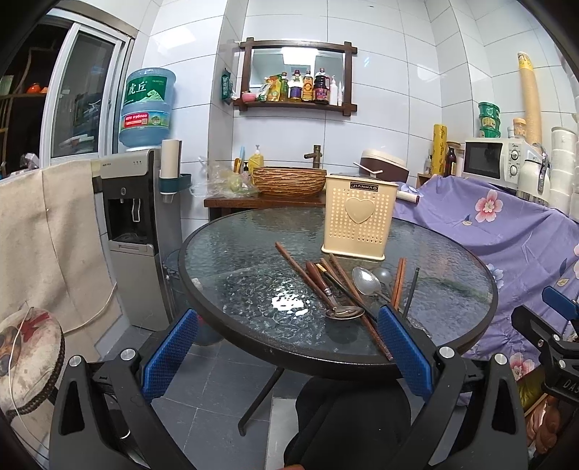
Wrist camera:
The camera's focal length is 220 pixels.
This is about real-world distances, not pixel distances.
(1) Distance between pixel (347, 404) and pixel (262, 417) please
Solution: About 650 millimeters
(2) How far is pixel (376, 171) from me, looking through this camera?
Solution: About 1018 millimeters
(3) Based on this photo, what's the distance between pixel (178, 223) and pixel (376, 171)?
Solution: About 1060 millimeters
